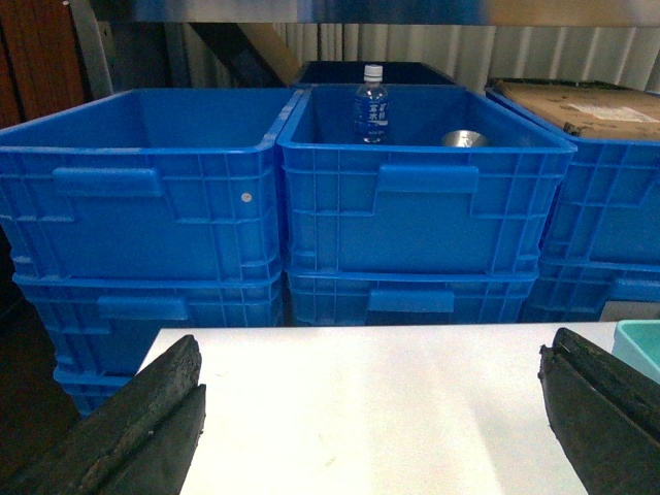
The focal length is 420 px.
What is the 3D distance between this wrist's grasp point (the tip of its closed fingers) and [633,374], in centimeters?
5.3

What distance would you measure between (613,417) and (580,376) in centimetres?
1.1

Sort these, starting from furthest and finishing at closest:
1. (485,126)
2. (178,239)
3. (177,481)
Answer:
(485,126) → (178,239) → (177,481)

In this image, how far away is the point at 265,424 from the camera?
382 millimetres

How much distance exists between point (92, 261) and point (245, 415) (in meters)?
0.252

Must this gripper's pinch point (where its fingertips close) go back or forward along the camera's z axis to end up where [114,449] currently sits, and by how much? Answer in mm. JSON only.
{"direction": "back", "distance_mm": 34}

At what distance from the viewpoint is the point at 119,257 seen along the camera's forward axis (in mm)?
466

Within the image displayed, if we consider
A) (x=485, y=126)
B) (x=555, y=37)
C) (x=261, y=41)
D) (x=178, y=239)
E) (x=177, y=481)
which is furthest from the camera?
(x=555, y=37)

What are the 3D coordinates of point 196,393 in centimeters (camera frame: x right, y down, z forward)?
(-3.3, 3.2, 9.8)

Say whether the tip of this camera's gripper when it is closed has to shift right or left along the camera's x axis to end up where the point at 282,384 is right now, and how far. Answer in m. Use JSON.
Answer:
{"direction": "left", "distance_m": 0.064}

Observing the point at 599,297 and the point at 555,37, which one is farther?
the point at 555,37

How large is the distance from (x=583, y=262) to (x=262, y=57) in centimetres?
99.3

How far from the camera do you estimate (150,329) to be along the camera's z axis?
514 mm

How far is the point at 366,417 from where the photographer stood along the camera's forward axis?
1.278 ft

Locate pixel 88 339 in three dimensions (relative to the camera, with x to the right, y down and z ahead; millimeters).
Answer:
(-318, 105, 534)

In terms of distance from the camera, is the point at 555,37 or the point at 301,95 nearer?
the point at 301,95

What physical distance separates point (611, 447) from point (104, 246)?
49.1 cm

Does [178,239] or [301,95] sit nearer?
[178,239]

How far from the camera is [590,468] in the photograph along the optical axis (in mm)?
82

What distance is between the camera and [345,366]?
44.5cm

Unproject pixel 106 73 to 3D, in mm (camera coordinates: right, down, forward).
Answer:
(-382, -310, 692)

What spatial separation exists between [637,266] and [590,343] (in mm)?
554

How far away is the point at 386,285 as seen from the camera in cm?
50.8

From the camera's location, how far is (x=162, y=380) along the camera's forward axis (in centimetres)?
8.0

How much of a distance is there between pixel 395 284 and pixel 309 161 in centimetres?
18.2

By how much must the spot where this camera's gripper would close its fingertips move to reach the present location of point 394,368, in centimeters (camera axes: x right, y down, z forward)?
(5.3, 9.5, 34.2)

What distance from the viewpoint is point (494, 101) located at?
0.740 meters
